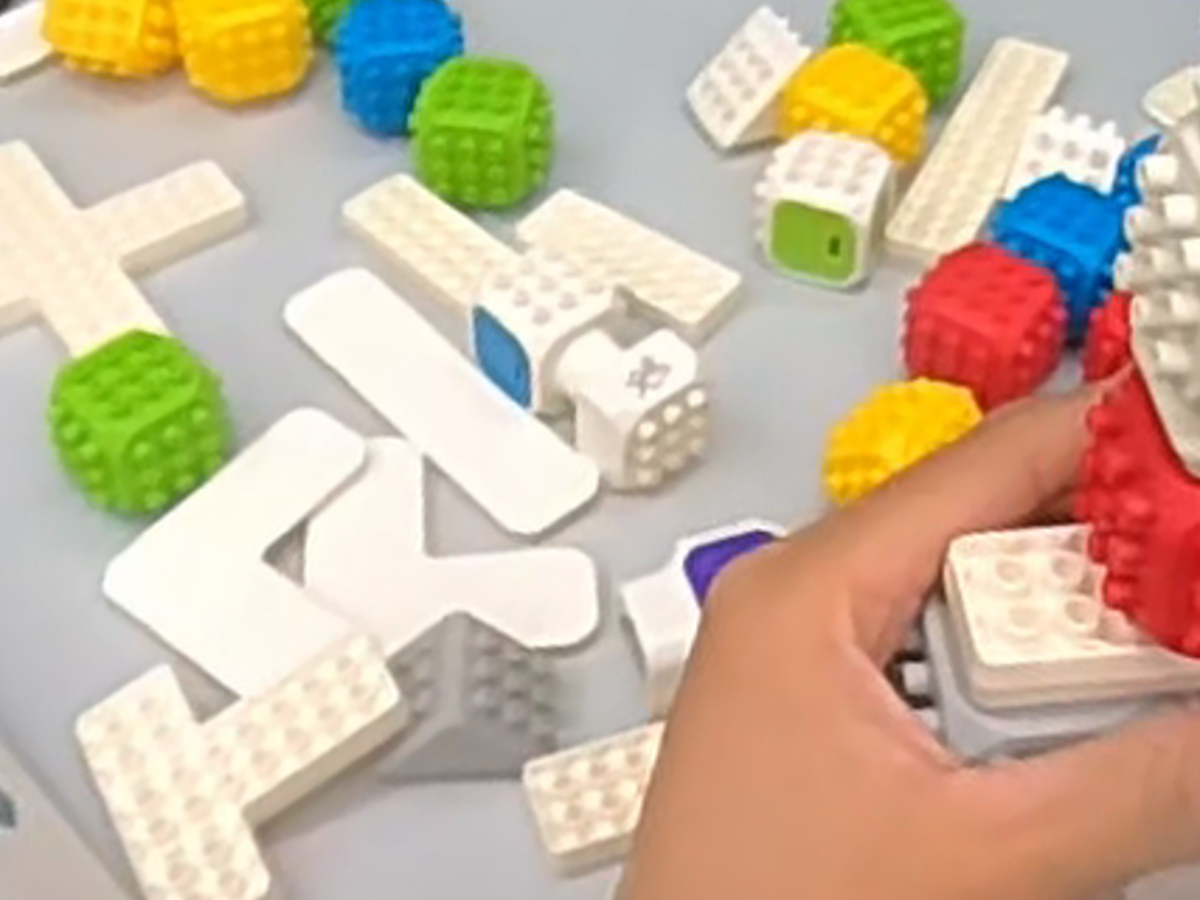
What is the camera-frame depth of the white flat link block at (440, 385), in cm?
53.3
